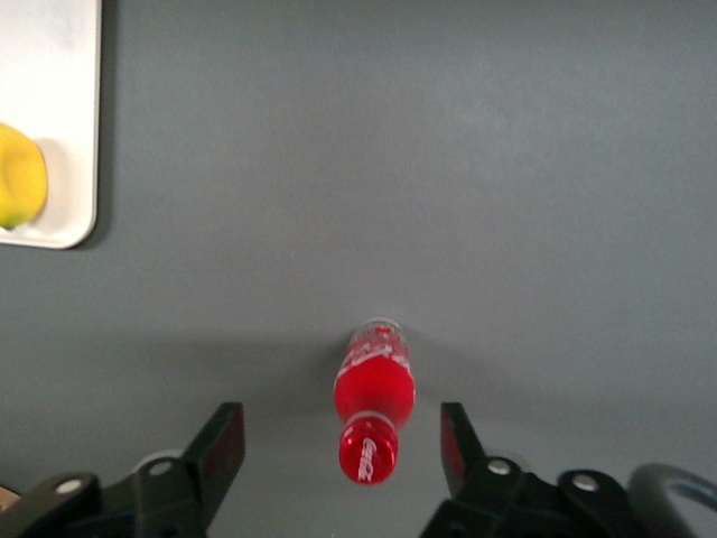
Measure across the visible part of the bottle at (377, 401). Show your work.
Physical span ≈ 4.4 cm
Edge pixels: (335, 401), (413, 401)
Span in the image = 413 - 335 = 78 px
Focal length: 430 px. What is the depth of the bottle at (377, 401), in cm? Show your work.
Distance from the camera = focal length · physical span / span in the image = 430 · 4.4 / 78 = 24.3 cm
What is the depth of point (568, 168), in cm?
35.8
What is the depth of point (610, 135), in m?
0.354
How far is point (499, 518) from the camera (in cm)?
7.9
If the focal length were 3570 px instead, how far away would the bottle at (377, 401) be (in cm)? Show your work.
Distance from the camera = focal length · physical span / span in the image = 3570 · 4.4 / 78 = 201.4 cm
